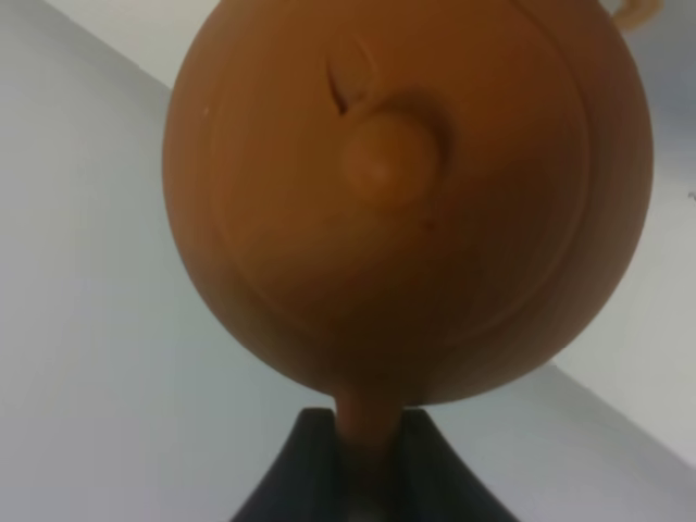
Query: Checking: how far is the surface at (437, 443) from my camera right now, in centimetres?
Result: 10.3 centimetres
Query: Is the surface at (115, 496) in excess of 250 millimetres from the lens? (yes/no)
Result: Yes
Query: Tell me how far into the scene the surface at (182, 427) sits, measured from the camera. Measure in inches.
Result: 15.8 inches
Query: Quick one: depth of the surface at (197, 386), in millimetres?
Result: 411 millimetres
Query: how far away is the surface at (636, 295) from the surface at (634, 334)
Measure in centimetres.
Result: 3.5 centimetres
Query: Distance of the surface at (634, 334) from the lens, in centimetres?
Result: 33.7 centimetres
